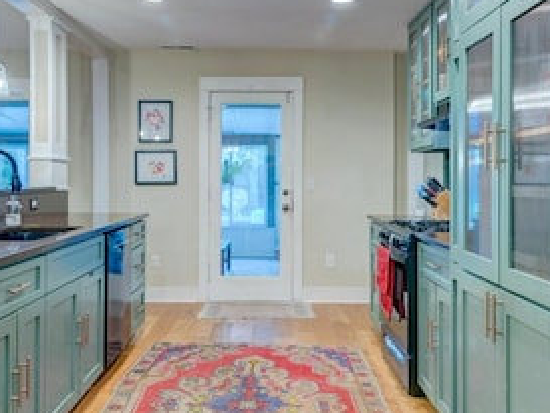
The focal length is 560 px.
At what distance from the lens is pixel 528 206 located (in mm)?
1610

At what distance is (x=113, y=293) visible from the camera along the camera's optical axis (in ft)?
11.2

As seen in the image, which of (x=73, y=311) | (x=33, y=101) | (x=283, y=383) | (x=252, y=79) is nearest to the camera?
(x=73, y=311)

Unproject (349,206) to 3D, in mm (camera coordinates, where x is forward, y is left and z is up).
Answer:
(5517, -725, 15)

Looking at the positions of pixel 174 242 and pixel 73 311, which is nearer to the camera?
pixel 73 311

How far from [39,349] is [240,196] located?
3.34 m

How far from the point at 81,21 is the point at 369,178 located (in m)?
2.97

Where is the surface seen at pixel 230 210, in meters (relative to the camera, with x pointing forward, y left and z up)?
(5.53, 0.44, -0.03)

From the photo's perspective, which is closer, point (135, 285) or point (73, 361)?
point (73, 361)

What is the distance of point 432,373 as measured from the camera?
2.85 meters

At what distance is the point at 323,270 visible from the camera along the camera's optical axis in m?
5.52

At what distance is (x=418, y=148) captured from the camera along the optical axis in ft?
13.2

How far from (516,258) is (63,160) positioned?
349cm

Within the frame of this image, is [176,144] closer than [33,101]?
No

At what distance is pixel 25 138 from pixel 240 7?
4652 mm

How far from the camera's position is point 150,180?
5.45m

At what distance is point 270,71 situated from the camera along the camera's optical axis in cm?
540

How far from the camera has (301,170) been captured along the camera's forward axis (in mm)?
5450

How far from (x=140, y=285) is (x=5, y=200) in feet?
3.98

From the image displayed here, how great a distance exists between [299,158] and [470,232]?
3452 mm

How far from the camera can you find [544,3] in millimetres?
1463

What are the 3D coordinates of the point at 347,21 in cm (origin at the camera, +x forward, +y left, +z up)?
(436, -57, 147)

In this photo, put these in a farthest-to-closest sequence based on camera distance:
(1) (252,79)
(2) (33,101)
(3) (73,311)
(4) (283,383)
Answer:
(1) (252,79), (2) (33,101), (4) (283,383), (3) (73,311)
